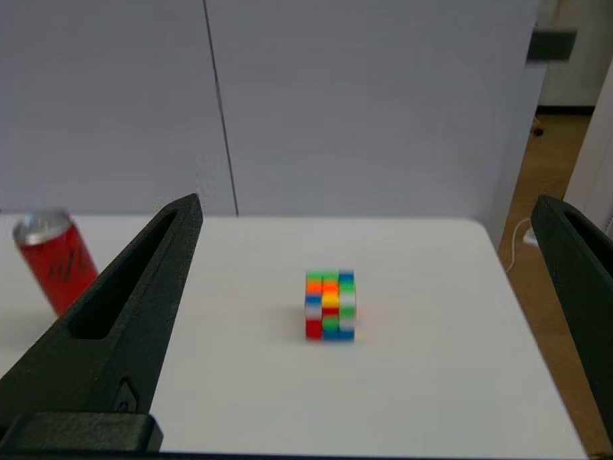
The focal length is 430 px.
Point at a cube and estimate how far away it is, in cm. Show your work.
Location: (331, 296)
Edge pixels: (330, 269), (330, 340)
Size in the image = 340 - 269 = 71 px
Real size: about 8.3 cm
Depth = focal length * real size / size in the image = 430 * 8.3 / 71 = 50.3 cm
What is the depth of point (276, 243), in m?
0.675
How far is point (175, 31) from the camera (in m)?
0.558
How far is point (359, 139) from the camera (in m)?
0.635
